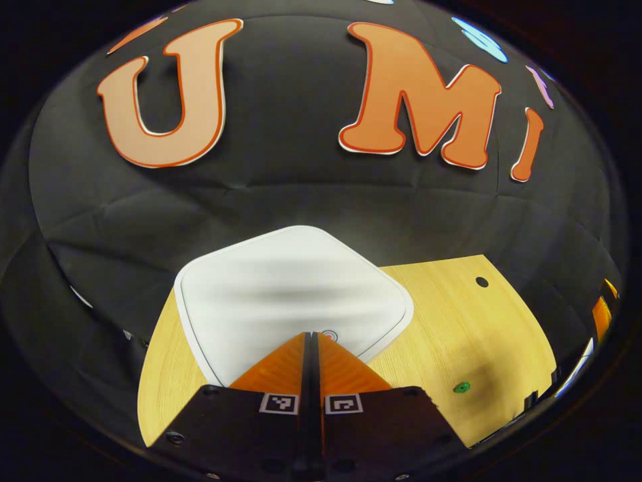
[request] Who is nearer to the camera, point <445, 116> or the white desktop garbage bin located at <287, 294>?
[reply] Closer: the white desktop garbage bin located at <287, 294>
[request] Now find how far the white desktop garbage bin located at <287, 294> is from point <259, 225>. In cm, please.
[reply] I get 29.2 cm.
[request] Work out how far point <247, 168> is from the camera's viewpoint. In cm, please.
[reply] It's about 36.0 cm away.
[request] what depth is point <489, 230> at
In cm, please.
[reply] It's about 63.2 cm away.
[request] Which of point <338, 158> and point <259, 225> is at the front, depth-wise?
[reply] Point <338, 158> is closer to the camera.
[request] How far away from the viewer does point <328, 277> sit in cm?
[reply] Roughly 25.3 cm from the viewpoint.
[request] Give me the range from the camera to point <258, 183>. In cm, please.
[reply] Roughly 39.0 cm from the viewpoint.
